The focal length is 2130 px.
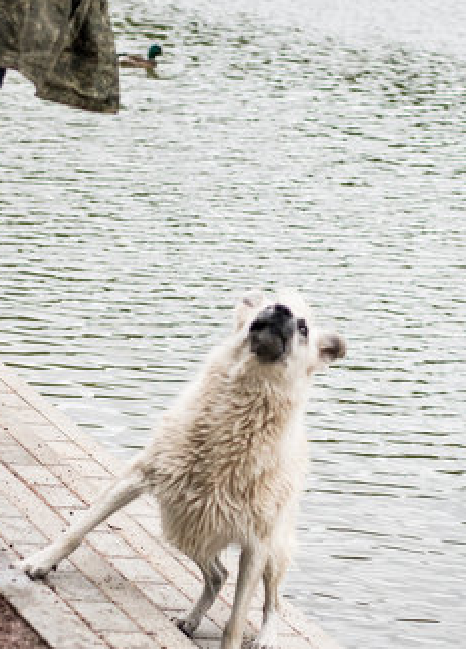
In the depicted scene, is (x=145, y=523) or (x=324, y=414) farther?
(x=324, y=414)

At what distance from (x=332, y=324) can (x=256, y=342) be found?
173 inches

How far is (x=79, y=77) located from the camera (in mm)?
4643

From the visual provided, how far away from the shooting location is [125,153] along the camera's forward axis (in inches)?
504

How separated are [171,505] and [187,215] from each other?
6.15 meters

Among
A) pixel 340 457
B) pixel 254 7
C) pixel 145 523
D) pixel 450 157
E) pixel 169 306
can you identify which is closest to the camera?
pixel 145 523

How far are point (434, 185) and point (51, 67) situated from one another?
27.6 ft

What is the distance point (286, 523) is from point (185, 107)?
9202mm

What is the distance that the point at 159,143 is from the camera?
13.2 meters

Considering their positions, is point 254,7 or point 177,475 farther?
point 254,7

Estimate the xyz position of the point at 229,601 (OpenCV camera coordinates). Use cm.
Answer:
(-1, 73, 568)

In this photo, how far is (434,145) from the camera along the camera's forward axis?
14.1 meters

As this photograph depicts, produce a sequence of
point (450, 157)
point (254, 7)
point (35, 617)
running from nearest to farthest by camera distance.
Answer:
1. point (35, 617)
2. point (450, 157)
3. point (254, 7)

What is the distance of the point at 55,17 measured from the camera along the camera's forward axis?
4.55 meters

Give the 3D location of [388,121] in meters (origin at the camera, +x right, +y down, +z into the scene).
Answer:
(1.07, -1.40, 14.74)

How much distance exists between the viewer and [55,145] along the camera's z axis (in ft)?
42.1

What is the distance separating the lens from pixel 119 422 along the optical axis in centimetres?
794

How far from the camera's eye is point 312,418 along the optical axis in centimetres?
846

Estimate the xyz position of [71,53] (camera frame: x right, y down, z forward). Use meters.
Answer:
(-0.35, -0.59, 4.64)

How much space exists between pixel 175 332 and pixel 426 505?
190cm

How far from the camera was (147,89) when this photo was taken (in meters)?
14.9

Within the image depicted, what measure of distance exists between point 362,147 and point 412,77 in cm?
323

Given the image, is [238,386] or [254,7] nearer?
[238,386]
